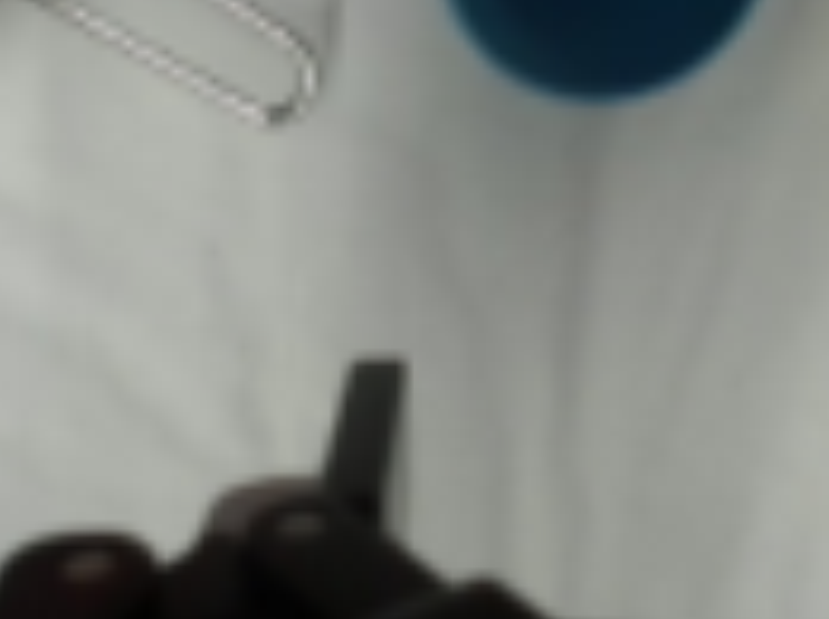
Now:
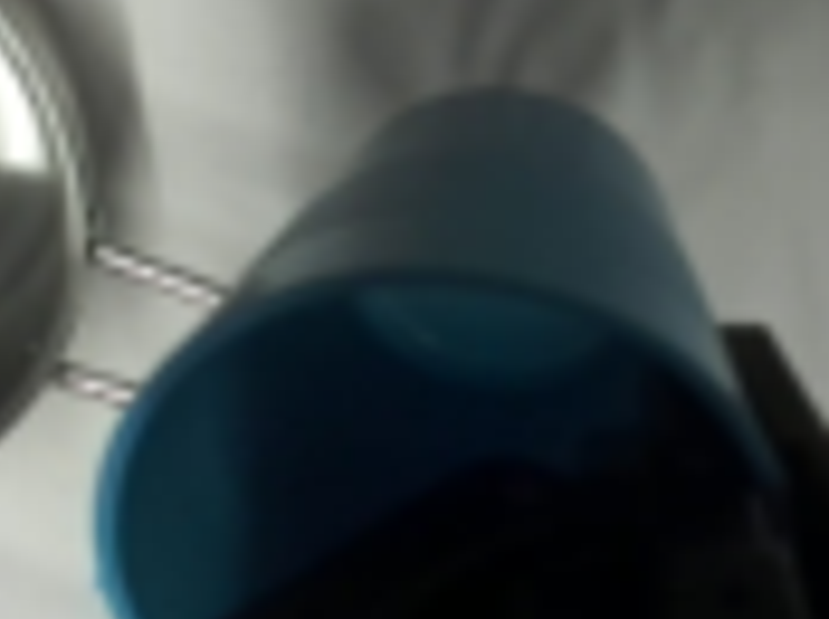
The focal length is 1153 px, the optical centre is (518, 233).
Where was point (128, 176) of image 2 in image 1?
out of view
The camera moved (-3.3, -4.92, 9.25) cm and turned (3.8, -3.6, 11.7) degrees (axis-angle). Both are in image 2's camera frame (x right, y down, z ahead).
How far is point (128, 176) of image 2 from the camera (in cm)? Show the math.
In image 1: out of view, so can't triangulate
Depth by eye: about 26.6 cm
